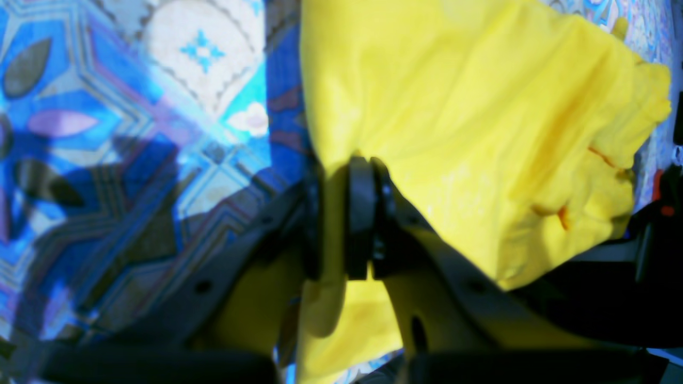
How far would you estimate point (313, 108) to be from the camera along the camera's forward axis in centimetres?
10.7

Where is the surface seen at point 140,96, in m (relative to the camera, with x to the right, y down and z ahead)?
(-0.066, -0.031, 0.091)

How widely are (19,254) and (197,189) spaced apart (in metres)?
0.051

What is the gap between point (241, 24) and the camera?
0.336 ft

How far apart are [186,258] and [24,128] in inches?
2.31

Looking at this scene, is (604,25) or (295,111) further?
(604,25)

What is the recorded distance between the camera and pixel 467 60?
0.147 meters

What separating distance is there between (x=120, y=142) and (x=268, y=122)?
0.158 feet

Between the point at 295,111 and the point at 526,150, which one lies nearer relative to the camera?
the point at 295,111

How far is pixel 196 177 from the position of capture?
104 millimetres

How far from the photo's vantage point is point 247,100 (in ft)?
0.355

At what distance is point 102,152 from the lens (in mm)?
88

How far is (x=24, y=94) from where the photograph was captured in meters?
0.077

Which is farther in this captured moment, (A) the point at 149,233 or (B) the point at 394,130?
(B) the point at 394,130

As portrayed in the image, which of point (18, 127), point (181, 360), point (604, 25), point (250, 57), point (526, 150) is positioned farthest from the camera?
point (604, 25)

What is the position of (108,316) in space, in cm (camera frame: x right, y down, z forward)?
(-8.1, 4.1, 9.7)

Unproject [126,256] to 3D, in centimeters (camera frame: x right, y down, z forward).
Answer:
(-7.4, 2.1, 9.7)

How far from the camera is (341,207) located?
4.11 inches

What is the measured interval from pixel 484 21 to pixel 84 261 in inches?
7.71

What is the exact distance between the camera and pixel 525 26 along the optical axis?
0.164m

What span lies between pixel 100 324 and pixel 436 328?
10.8 cm

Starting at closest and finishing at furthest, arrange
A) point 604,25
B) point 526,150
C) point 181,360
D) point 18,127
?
point 181,360, point 18,127, point 526,150, point 604,25

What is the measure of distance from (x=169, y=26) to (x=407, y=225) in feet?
0.319
